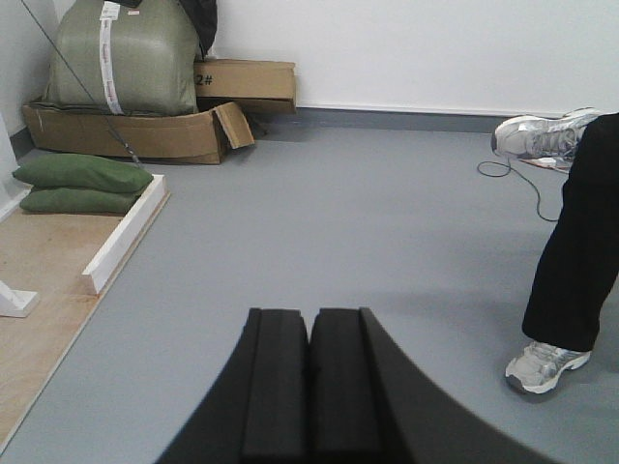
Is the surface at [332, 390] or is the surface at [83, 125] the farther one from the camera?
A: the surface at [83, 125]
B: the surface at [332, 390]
A
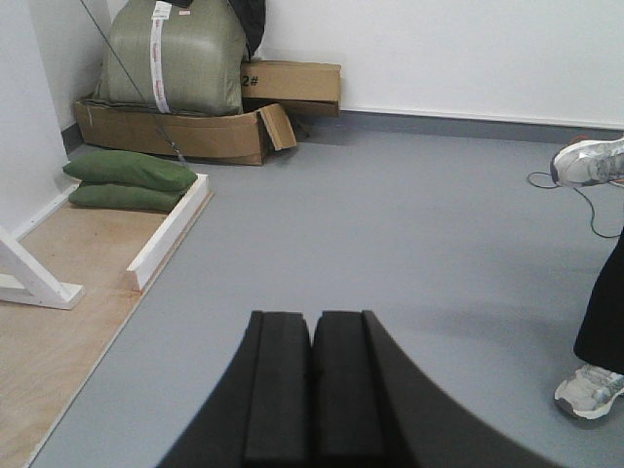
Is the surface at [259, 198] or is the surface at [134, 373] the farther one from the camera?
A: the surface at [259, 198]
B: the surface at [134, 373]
A
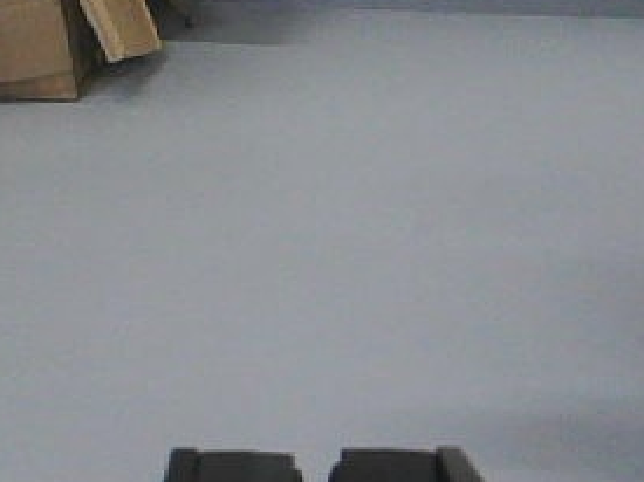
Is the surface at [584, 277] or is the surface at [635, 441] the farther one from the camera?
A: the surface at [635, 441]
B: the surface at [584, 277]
B
